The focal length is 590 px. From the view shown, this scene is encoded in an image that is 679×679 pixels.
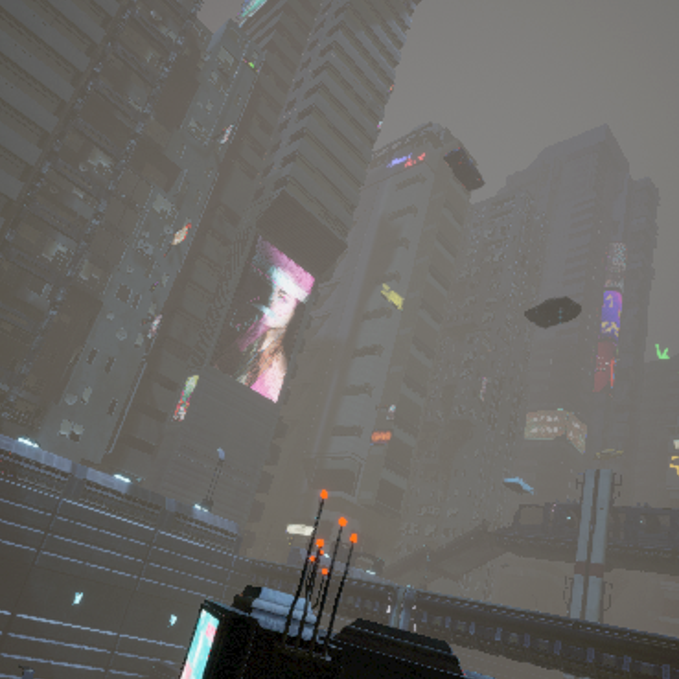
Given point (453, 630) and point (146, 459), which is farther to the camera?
point (146, 459)

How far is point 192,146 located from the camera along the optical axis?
55844mm

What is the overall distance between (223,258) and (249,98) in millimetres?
16762

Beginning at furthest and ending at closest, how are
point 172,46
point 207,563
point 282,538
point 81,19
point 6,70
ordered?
point 282,538 → point 172,46 → point 81,19 → point 6,70 → point 207,563

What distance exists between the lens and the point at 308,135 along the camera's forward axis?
199 ft

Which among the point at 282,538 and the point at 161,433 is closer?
the point at 161,433

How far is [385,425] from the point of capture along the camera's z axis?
76863mm

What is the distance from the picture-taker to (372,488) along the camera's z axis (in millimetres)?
72832

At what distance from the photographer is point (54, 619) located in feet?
95.7

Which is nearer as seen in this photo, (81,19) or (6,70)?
(6,70)

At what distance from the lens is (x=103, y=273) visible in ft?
156

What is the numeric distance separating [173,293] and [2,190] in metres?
18.4

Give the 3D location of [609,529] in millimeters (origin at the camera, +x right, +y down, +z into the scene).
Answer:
(24566, 17501, 52665)

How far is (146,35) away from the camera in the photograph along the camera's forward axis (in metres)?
54.3

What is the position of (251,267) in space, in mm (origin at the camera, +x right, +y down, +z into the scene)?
(-11507, -8744, 77215)

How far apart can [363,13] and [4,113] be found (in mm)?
43113

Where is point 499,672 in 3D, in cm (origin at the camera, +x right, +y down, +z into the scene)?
(1627, 3406, 5681)

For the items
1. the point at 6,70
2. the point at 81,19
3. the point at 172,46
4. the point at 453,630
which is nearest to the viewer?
the point at 453,630

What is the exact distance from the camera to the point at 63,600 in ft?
96.7

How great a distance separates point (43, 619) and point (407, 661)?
28869mm

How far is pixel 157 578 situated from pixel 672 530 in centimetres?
3824

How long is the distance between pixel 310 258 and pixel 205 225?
10.8 meters

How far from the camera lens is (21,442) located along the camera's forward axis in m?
30.3
